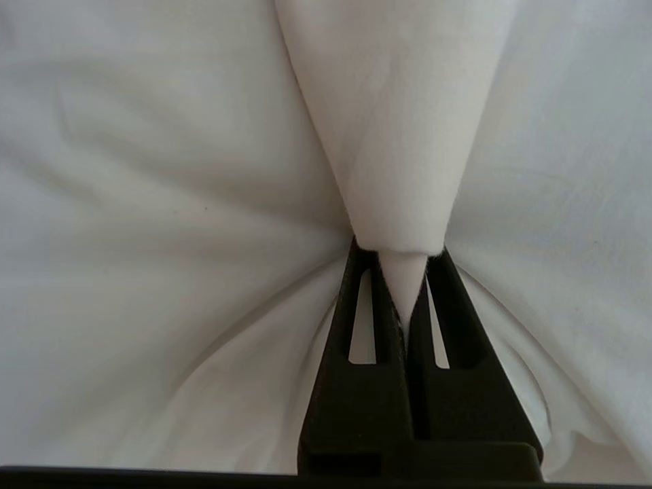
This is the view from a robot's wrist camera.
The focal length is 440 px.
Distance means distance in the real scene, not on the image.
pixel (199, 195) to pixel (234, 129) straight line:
1.0 inches
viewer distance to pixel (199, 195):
6.0 inches
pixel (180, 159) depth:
5.9 inches
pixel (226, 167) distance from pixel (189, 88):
1.0 inches
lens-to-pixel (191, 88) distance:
5.6 inches
